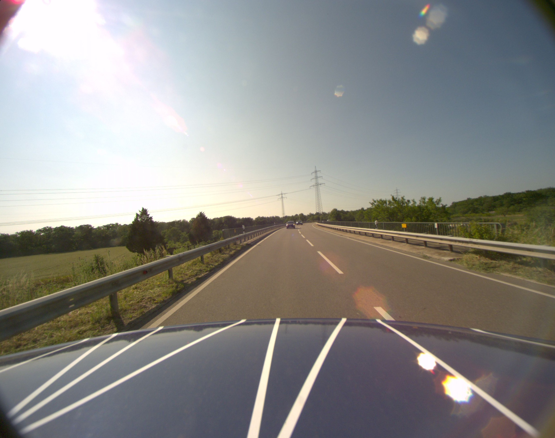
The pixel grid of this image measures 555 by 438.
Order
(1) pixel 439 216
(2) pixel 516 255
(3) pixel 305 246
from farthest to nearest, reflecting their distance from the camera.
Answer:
(1) pixel 439 216
(3) pixel 305 246
(2) pixel 516 255

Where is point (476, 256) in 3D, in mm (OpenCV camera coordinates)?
(6475, 1145, 6362)

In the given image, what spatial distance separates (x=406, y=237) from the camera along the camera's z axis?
31.0 ft

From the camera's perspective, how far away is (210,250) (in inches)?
282

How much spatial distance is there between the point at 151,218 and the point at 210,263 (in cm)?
5687

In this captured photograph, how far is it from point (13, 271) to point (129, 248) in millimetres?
31749

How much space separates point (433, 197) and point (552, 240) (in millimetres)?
19246

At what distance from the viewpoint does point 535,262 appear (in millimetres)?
4523

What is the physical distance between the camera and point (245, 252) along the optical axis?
10.2 m

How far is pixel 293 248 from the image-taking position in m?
11.2

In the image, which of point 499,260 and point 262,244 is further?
point 262,244

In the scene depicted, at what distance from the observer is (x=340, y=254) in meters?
9.06

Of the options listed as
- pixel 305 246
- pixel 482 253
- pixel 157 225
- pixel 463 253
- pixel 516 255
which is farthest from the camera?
pixel 157 225

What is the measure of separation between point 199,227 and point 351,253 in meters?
59.6

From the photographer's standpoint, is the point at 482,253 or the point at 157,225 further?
the point at 157,225

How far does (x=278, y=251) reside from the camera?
412 inches

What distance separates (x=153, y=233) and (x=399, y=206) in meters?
56.0

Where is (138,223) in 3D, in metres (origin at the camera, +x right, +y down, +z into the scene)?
(-36.96, 0.59, 51.21)

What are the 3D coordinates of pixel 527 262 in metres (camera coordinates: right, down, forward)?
(5.96, 0.98, 4.67)

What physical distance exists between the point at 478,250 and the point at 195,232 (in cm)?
6497

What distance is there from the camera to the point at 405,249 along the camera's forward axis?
9.28m

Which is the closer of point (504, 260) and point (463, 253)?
point (504, 260)

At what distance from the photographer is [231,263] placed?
7.79 metres
